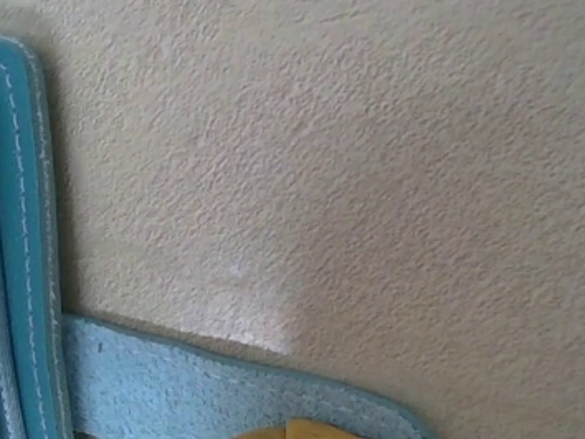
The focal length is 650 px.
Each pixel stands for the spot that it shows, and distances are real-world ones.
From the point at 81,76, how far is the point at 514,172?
0.06 meters

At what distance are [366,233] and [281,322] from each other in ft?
0.06

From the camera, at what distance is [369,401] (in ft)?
0.28

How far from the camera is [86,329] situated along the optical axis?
0.10m

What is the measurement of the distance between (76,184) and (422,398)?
56 millimetres

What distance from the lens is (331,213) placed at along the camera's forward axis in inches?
3.18

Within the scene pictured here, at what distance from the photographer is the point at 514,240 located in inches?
2.91

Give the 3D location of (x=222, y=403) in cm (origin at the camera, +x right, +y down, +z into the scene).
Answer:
(-1.0, 2.7, 9.4)

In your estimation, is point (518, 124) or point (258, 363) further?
point (258, 363)

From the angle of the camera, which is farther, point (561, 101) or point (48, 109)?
point (48, 109)

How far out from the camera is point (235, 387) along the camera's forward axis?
0.09 m

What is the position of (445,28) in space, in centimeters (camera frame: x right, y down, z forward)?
(1.6, -2.0, 6.9)

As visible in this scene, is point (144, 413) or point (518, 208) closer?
point (518, 208)

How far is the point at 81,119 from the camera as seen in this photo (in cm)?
9.0

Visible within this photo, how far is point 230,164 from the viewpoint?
3.29 inches

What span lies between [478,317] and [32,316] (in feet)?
0.20

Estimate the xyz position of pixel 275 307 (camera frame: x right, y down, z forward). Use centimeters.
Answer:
(-0.2, 1.2, 8.8)

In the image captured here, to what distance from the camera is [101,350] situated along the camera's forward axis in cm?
9.9

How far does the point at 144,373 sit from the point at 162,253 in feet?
0.07

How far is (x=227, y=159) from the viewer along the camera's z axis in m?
0.08

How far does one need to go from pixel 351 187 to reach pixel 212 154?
0.02 metres
